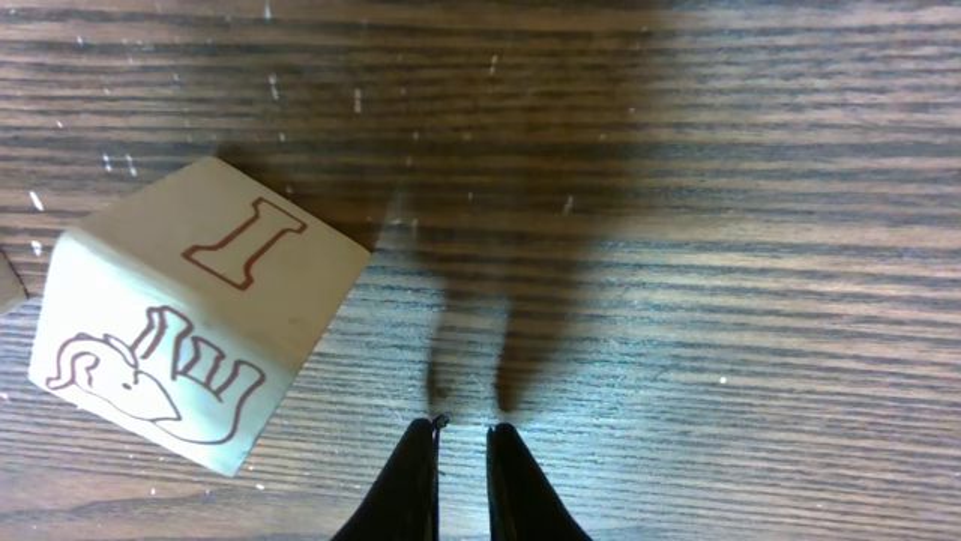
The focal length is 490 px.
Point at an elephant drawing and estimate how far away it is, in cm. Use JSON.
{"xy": [132, 389], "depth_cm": 6.3}
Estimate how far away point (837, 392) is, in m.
0.088
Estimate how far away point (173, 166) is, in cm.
8.0
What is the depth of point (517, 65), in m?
0.067
